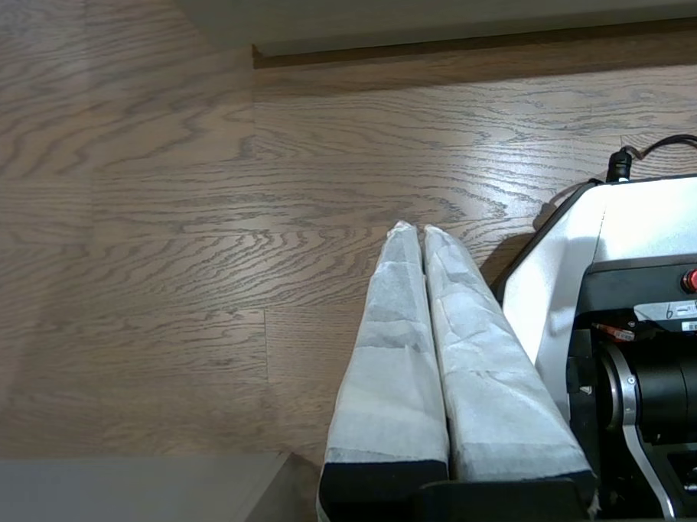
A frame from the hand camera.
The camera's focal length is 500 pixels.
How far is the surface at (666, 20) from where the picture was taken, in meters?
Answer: Around 0.773 m.
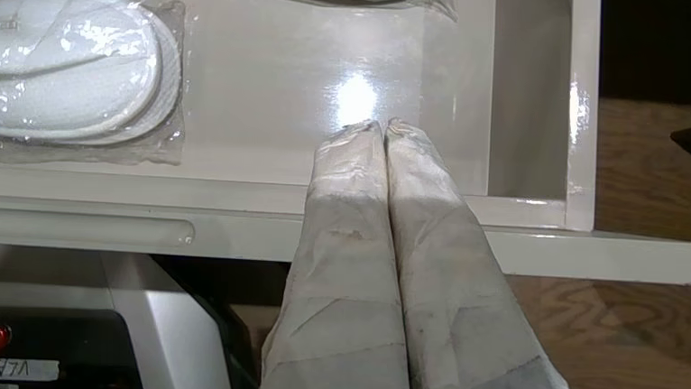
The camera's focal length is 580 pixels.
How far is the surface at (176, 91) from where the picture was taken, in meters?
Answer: Around 0.429 m.
